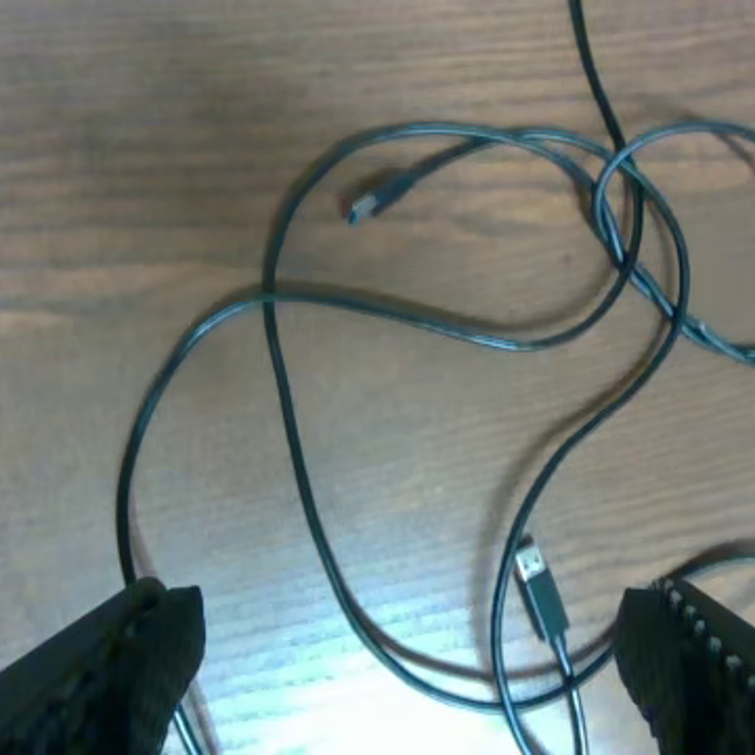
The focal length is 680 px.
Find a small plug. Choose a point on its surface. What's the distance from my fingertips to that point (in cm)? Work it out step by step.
Where the fingertips would meet: pixel (407, 619), depth ≈ 9.5 cm
Small plug: pixel (542, 596), depth ≈ 29.1 cm
Forward = object depth - fingertip depth = 29.1 - 9.5 = 19.6 cm
Right of the fingertips ≈ 5.5 cm
Down from the fingertips ≈ 6.0 cm
Straight-line distance = sqrt(forward^2 + right^2 + down^2) = sqrt(19.6^2 + 5.5^2 + 6.0^2) = 21.2 cm
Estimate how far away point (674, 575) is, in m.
0.308
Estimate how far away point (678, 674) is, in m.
0.084
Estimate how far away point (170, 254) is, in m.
0.280
